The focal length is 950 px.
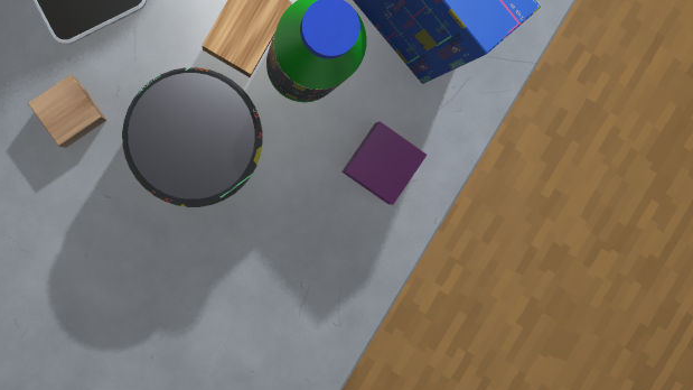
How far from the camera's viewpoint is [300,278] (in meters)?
0.653

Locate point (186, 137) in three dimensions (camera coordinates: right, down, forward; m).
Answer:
(-0.092, -0.033, 0.542)

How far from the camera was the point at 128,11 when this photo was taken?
627 mm

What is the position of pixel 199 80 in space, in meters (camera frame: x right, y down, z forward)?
(-0.084, -0.066, 0.542)

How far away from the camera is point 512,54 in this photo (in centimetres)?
66.9

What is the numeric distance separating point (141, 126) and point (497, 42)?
204 mm

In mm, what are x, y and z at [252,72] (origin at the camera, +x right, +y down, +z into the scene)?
(-63, -82, 630)

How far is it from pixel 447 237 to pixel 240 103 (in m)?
0.952

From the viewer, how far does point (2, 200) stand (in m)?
0.626

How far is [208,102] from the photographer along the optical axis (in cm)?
54.3

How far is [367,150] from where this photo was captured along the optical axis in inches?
25.05

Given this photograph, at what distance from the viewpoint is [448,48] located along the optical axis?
21.65 inches

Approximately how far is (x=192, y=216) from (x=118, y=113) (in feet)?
0.280

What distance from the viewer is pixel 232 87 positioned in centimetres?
54.5

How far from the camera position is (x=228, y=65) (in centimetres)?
64.4
